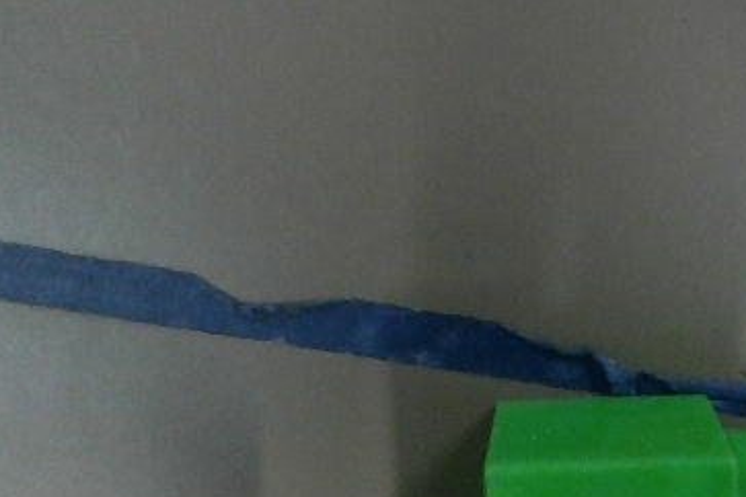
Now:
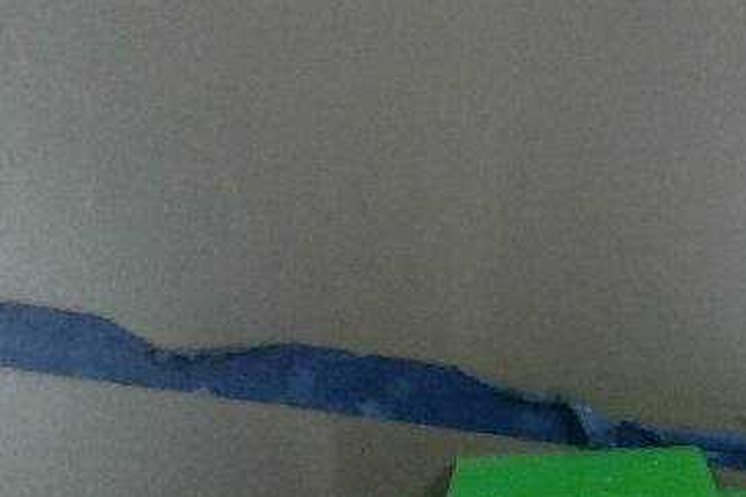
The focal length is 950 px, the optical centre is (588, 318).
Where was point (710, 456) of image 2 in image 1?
[715, 404]
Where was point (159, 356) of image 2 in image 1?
[243, 309]
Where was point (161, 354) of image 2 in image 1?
[245, 307]
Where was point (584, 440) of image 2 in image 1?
[608, 388]
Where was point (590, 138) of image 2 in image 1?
[618, 127]
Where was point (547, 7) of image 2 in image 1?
[584, 14]
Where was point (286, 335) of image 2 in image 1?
[353, 293]
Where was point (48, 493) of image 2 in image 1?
[141, 429]
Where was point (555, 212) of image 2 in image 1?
[587, 190]
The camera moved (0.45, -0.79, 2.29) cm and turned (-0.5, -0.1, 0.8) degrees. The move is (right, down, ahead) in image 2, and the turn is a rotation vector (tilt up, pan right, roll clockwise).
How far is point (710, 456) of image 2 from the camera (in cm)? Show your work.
Match in image 1: (715, 404)
Lens distortion: small
With the camera's turn undone = (715, 404) rotated by (0.5, 0.1, -0.8) degrees = (718, 394)
Disparity in y = 394 − 456 = -62 px
Pixels from centre = 394 − 318 = 76 px
Depth = (focal length × move down − pixels from centre × move ahead) / disparity = (950 × (-0.79) − 76 × 2.29) / (-62) = (-750.5 − 174.04) / (-62) = -924.54 / (-62) = 14.9 cm
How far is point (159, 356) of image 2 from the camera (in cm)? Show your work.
Match in image 1: (243, 309)
Lens distortion: small
With the camera's turn undone = (243, 309) rotated by (0.5, 0.1, -0.8) degrees = (245, 306)
Disparity in x = 245 − 159 = 86 px
Pixels from centre = 245 − 588 = -343 px
Depth = (focal length × move right − pixels from centre × move ahead) / disparity = (950 × 0.45 − (-343) × 2.29) / 86 = (427.5 − (-785.47)) / 86 = 1212.97 / 86 = 14.1 cm
